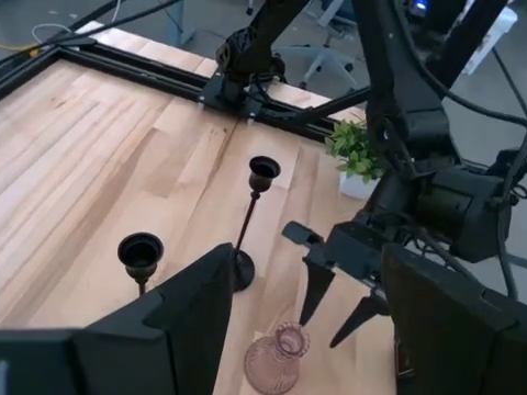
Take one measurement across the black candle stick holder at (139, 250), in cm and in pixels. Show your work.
Physical size ≈ 3.0 cm
Edges: (127, 270), (163, 249)
Apparent size = √((163 - 127)² + (270 - 249)²) = 42 px
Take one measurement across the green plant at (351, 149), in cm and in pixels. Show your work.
Physical size ≈ 11.0 cm
Edges: (339, 123), (366, 182)
Apparent size = √((366 - 339)² + (182 - 123)²) = 65 px
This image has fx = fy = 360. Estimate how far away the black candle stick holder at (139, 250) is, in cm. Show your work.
Depth = focal length · physical size / apparent size = 360 · 3.0 / 42 = 25.7 cm
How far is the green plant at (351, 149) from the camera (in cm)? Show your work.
Depth = focal length · physical size / apparent size = 360 · 11.0 / 65 = 60.9 cm
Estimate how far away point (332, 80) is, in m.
2.773
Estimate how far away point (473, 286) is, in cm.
7.5
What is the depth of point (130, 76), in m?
0.741
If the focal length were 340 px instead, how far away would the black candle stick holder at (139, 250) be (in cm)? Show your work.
Depth = focal length · physical size / apparent size = 340 · 3.0 / 42 = 24.3 cm
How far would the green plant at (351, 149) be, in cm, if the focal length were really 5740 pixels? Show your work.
Depth = focal length · physical size / apparent size = 5740 · 11.0 / 65 = 971.4 cm
